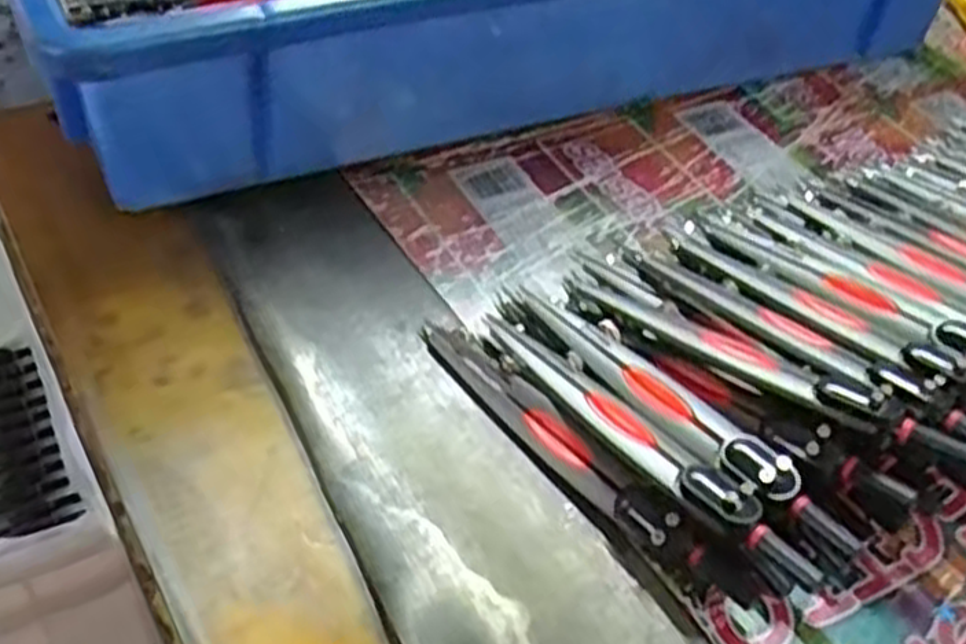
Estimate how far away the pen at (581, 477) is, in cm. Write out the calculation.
Edges: (422, 333), (756, 602)
Actual span parallel to the image plane ~ 12.3 cm
Span in the image = sqrt((756 - 422)**2 + (602 - 333)**2) = 429 px
Focal length ~ 970 px
Depth = focal length * actual span / span in the image = 970 * 12.3 / 429 = 27.8 cm
